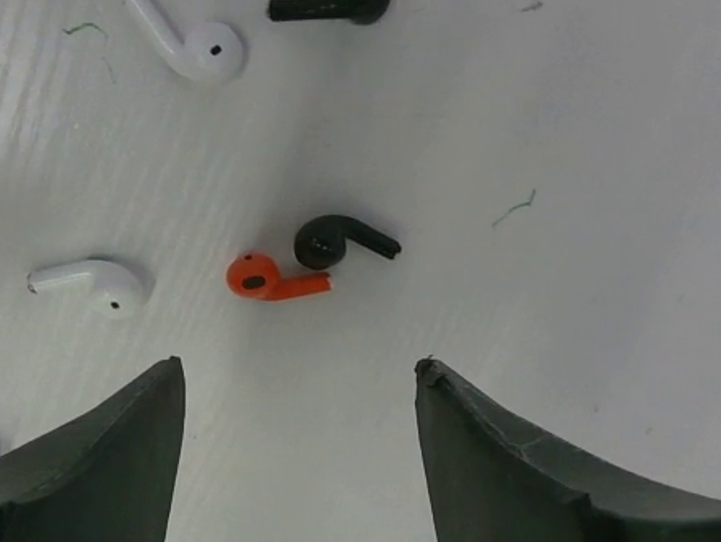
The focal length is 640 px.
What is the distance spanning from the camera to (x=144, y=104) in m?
0.17

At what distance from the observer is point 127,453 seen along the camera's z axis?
3.78 inches

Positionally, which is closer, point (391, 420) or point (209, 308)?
point (209, 308)

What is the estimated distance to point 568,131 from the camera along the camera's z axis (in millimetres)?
201

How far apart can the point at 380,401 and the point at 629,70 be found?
0.13 meters

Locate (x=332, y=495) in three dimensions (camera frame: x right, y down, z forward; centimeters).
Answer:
(-1.0, 8.0, 22.4)

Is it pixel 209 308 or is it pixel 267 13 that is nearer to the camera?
pixel 267 13

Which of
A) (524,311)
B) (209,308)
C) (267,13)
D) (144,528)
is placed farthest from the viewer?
(524,311)

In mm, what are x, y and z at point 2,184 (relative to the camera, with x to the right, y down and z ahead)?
(-99, -24, 169)

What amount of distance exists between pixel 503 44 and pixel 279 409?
0.13 meters

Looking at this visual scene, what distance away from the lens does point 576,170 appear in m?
0.20

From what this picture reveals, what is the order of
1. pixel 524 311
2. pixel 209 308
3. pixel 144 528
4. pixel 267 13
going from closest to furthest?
pixel 144 528
pixel 267 13
pixel 209 308
pixel 524 311

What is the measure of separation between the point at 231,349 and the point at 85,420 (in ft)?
0.33

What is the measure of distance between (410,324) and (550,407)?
6.5 centimetres

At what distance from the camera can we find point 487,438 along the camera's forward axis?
96 mm

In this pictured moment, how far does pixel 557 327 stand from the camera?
0.727 feet

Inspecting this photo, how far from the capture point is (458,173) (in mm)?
197

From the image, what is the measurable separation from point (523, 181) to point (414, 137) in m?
0.04

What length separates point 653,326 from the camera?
0.23m

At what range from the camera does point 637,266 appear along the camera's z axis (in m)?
0.22

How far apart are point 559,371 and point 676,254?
0.06 metres

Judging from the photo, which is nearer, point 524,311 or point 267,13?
point 267,13

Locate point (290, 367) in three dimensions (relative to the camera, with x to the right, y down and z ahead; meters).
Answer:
(-0.023, 0.031, 0.205)
